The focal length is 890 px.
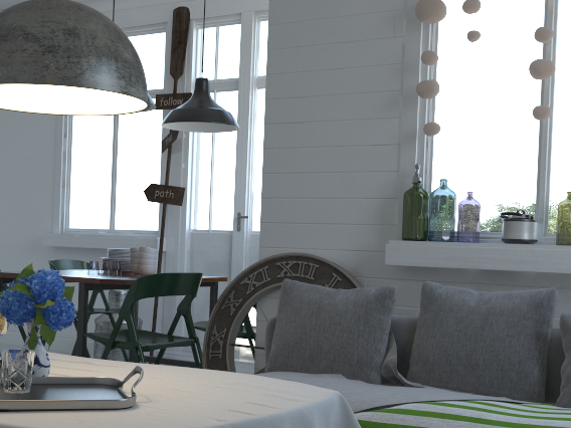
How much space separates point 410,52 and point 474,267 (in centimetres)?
124

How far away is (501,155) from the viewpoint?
4820 millimetres

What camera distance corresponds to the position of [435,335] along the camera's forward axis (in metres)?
4.27

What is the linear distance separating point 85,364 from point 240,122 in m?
5.24

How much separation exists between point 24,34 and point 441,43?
2997 mm

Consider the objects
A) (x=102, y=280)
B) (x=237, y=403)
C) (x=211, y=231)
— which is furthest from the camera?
(x=211, y=231)

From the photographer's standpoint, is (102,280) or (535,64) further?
(102,280)

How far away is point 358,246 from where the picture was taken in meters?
5.09

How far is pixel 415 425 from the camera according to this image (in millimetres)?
3490

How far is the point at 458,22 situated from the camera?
16.3 ft

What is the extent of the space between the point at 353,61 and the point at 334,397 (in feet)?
9.10

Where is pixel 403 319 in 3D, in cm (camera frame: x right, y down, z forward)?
(58, 53, 448)

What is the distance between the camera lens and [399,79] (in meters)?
5.03

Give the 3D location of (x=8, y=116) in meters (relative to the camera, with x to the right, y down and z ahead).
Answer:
(-3.04, -1.08, 9.62)

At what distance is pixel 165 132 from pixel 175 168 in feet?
1.25

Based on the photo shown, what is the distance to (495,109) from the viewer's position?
485 centimetres

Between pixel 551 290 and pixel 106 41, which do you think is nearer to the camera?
pixel 106 41

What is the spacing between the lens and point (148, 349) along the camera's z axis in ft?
16.9

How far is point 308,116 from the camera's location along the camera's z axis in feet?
17.3

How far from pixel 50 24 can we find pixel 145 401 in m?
1.10

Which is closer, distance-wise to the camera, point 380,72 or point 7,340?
point 380,72

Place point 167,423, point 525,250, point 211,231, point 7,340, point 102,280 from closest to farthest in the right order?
point 167,423 < point 525,250 < point 102,280 < point 211,231 < point 7,340

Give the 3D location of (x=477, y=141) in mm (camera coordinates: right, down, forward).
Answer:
(1008, -382, 4882)
